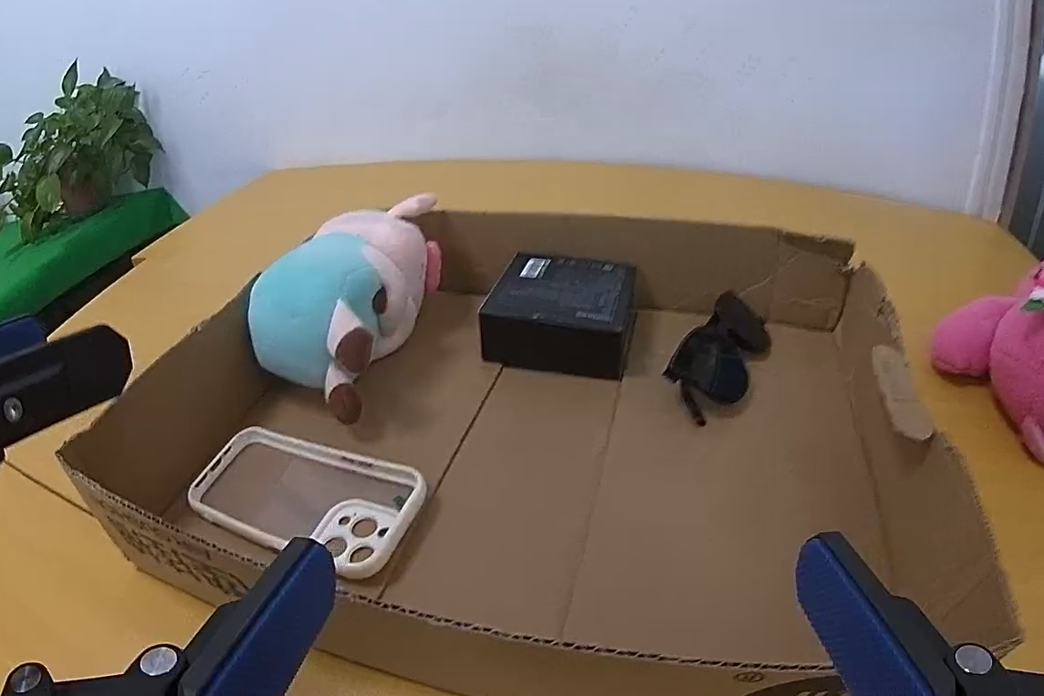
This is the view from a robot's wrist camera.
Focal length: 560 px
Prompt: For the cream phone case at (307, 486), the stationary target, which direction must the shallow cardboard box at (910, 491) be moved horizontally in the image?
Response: left

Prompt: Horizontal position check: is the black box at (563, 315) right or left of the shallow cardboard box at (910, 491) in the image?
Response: left

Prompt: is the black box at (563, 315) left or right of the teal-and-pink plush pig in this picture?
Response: right

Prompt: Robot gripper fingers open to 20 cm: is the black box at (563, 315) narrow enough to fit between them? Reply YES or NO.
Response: YES

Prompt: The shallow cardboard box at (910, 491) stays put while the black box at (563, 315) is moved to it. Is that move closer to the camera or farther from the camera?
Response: closer

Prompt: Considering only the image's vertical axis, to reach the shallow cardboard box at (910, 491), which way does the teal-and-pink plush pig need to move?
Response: down

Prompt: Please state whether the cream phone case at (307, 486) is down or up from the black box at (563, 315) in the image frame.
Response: down

